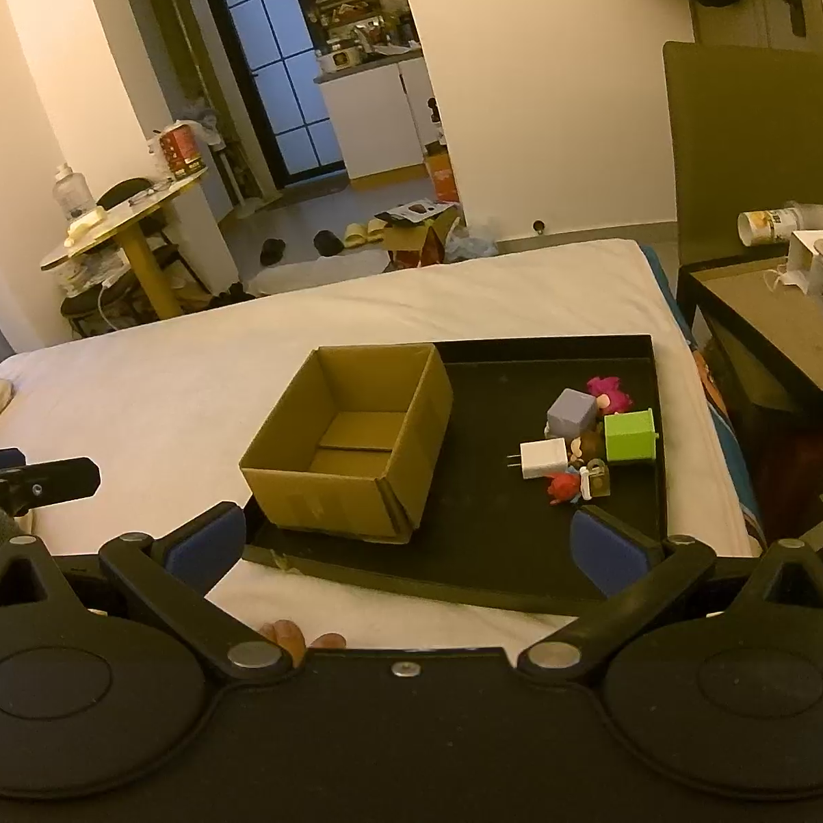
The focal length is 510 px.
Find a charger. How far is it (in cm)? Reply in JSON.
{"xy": [546, 459], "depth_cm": 48.8}
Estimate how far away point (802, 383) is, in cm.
45.5
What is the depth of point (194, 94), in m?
2.945
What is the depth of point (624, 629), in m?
0.060
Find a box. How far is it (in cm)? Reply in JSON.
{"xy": [351, 440], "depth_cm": 60.1}
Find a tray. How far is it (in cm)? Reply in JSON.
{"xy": [460, 564], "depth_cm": 44.6}
